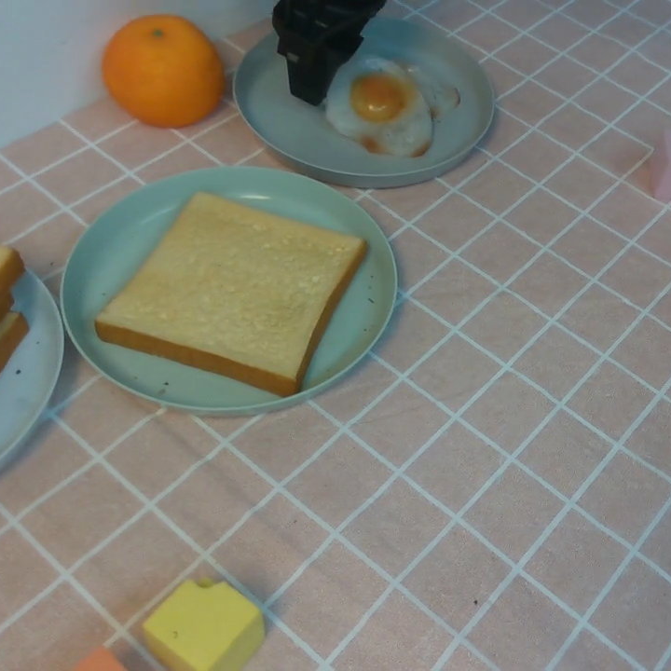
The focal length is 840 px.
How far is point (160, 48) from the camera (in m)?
0.56
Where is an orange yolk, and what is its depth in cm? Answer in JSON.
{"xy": [379, 91], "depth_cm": 57.8}
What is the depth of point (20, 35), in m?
0.53
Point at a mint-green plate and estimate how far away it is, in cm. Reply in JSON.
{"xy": [110, 253], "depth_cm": 51.2}
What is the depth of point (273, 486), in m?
0.44
